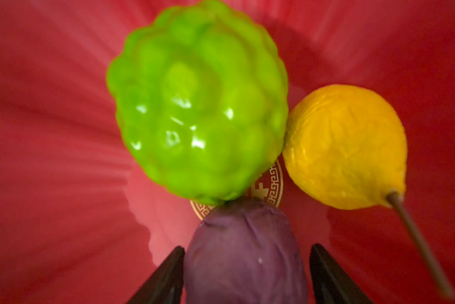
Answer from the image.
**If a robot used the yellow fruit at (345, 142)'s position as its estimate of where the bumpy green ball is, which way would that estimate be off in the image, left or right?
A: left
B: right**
B

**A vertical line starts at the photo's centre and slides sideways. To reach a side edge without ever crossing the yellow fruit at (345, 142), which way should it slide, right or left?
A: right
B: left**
B

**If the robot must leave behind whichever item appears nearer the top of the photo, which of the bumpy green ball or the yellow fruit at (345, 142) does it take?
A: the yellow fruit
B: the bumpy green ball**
A

